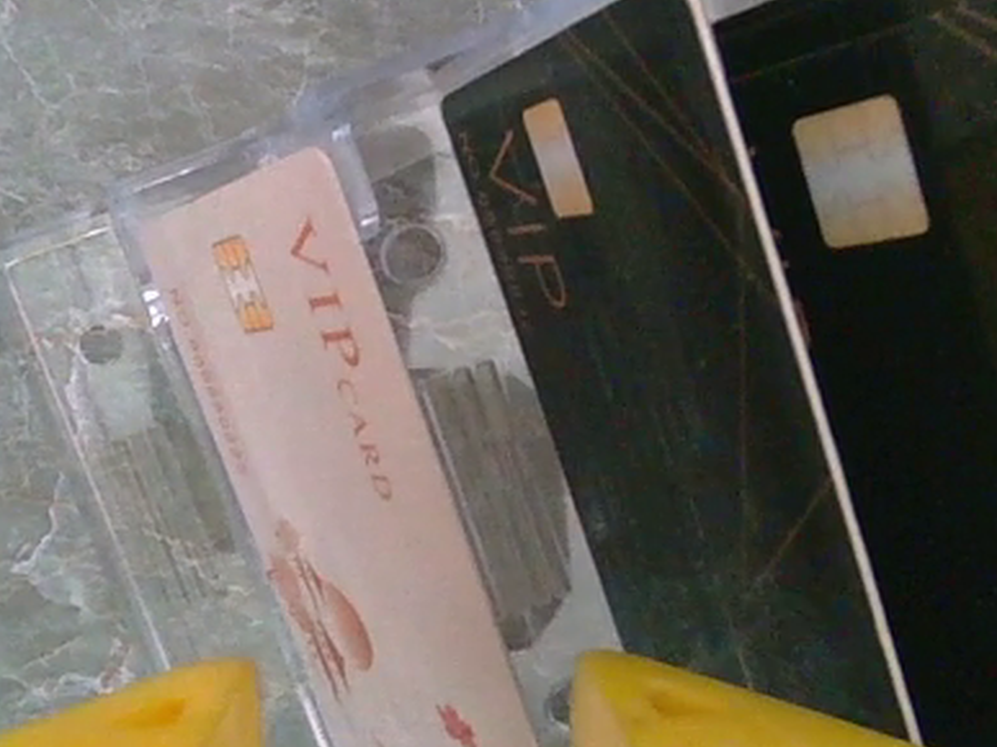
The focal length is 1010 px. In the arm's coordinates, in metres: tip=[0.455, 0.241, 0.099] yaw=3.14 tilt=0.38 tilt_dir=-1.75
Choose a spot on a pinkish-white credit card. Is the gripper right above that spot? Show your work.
Pinkish-white credit card: at (336, 534)
Where the gripper would land: (403, 630)
Offset right in the picture ≈ -0.007 m
Offset up in the picture ≈ 0.008 m
Picture right, in the arm's axes = (cos(yaw), sin(yaw)) = (cos(3.14), sin(3.14)) = (-1.000, 0.002)
Picture up, in the arm's axes = (-sin(yaw), cos(yaw)) = (-0.002, -1.000)
Move = offset right × picture right + offset up × picture up = -0.007 × (-1.000, 0.002) + 0.008 × (-0.002, -1.000) = (0.007, -0.008) m
Goal = tip + move = (0.455, 0.241) + (0.007, -0.008) = (0.462, 0.233) m
Distance to move = √(0.007² + (-0.008)²) = 0.011 m
Lined up (within 0.02 m)? 0.011 < 0.02, so yes
